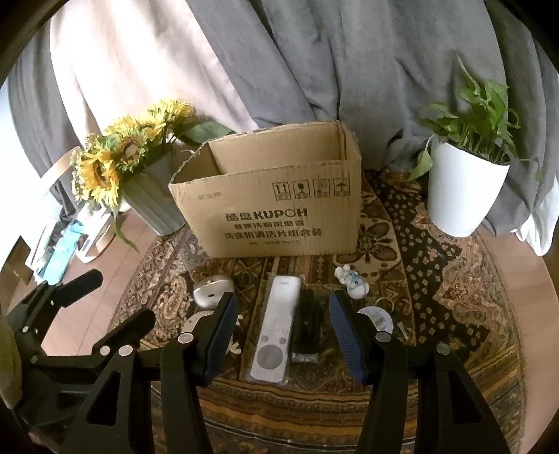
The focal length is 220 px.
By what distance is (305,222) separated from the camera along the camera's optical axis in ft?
0.857

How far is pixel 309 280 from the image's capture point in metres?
0.289

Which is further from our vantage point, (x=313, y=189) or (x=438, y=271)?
(x=438, y=271)

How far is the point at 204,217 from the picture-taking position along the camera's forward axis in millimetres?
273

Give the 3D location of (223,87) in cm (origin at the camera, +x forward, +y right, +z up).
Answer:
(37.2, -12.8, 33.3)

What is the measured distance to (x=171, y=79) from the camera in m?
0.298

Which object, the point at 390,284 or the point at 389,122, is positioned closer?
the point at 390,284

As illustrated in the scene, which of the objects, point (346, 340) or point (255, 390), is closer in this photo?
point (346, 340)

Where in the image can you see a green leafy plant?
(494,110)

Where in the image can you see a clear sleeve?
(277,330)

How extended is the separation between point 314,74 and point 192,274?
1.322ft

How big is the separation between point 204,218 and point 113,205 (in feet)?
0.548

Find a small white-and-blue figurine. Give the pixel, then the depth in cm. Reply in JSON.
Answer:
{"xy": [353, 281], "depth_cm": 24.8}

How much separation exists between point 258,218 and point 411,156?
366mm

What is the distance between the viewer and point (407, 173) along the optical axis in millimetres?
378

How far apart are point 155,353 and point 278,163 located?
345 mm

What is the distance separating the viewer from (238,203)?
9.80 inches

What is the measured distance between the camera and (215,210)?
261mm

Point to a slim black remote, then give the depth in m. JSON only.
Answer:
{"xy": [307, 322], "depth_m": 0.223}

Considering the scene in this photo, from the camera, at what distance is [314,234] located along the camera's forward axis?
0.904 ft

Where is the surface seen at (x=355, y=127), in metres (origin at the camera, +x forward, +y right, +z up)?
(0.338, 0.132, 0.203)
